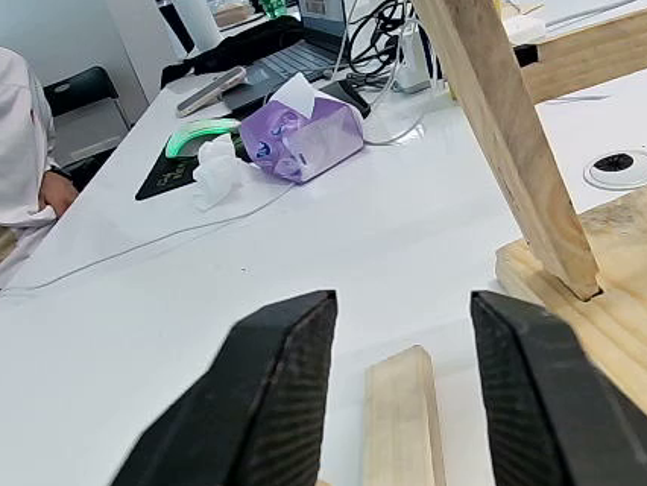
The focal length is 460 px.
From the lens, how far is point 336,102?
0.538 metres

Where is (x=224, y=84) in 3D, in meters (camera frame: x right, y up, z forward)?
(-0.196, 0.321, 1.007)

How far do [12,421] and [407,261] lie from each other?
1.032ft

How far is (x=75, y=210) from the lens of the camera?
76.7 cm

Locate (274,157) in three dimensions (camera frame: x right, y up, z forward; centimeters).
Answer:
(-5.6, 10.0, 56.7)

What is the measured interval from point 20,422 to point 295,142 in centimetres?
35.2

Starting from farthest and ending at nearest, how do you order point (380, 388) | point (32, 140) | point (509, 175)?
1. point (32, 140)
2. point (380, 388)
3. point (509, 175)

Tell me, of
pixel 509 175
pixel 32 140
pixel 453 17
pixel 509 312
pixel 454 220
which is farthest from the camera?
pixel 32 140

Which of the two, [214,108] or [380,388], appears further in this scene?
[214,108]

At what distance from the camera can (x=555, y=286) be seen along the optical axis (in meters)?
0.241

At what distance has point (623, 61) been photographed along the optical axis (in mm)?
194

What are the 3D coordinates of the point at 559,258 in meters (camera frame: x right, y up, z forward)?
(0.118, -0.008, 0.216)

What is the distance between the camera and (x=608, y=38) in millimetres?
190

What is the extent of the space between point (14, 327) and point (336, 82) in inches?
21.59

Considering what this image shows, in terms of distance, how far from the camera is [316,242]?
0.427 metres

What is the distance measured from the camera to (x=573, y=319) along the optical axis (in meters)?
0.220

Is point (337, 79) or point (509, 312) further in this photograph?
point (337, 79)

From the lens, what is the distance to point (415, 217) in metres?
0.400

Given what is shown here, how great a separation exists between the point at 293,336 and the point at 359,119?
508 mm

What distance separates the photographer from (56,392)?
0.381 m

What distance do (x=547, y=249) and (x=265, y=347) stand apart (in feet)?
0.634

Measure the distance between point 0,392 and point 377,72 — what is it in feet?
2.107

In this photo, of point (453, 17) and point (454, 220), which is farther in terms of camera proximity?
point (454, 220)
